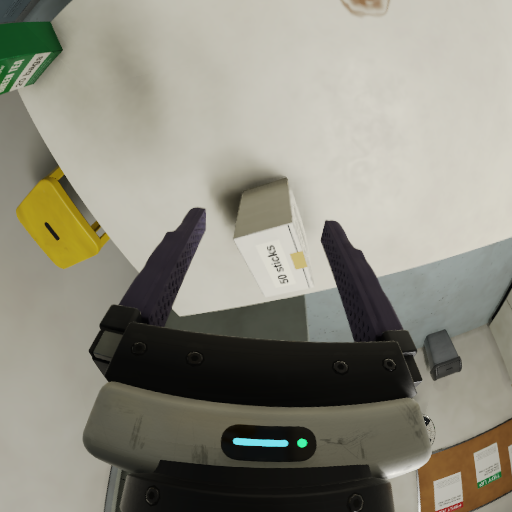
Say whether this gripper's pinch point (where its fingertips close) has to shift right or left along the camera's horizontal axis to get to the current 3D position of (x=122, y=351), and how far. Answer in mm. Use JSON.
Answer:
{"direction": "left", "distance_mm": 41}

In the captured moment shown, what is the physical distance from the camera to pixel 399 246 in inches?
16.38

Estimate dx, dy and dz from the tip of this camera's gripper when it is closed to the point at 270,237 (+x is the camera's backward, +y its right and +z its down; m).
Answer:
(-0.104, 0.010, 0.001)

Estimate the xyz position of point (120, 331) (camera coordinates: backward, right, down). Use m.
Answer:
(-0.068, -0.043, 0.024)

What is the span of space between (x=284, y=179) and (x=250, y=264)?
136mm

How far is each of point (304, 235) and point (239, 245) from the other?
0.426 ft

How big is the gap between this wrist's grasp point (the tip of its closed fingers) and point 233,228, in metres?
0.25

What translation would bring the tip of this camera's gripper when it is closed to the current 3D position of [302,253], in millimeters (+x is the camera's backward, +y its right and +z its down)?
(-116, 48, 19)

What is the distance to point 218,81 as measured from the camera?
25.5 cm

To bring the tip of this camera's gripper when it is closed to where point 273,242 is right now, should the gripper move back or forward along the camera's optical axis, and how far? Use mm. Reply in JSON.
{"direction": "forward", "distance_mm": 107}

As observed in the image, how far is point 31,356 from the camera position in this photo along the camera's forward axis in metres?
0.60

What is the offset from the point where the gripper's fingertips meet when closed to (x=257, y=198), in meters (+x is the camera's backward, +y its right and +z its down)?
(-0.159, -0.004, -0.056)

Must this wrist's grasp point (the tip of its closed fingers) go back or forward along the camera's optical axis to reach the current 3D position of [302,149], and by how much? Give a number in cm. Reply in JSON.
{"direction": "forward", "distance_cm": 14.8}

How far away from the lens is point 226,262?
46.7cm

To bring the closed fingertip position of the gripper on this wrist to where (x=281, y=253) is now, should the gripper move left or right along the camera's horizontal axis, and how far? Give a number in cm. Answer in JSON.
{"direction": "right", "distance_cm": 2.3}

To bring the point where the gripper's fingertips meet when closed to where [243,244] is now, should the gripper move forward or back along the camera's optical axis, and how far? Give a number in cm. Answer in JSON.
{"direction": "forward", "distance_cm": 11.2}

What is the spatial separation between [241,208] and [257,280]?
97 mm

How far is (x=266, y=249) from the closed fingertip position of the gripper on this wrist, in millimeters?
116

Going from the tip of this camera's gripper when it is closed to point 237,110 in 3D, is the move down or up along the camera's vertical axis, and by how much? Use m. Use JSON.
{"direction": "up", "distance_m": 0.168}

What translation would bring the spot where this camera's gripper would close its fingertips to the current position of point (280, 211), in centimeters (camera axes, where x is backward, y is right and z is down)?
(-11.4, 2.2, -3.0)
